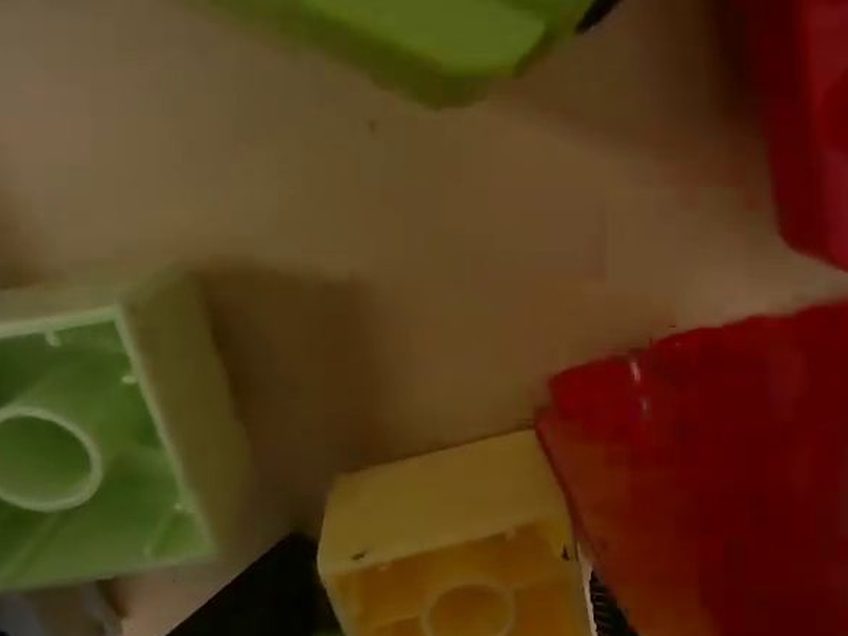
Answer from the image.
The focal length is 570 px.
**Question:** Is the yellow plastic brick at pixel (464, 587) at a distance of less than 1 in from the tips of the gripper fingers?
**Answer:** Yes

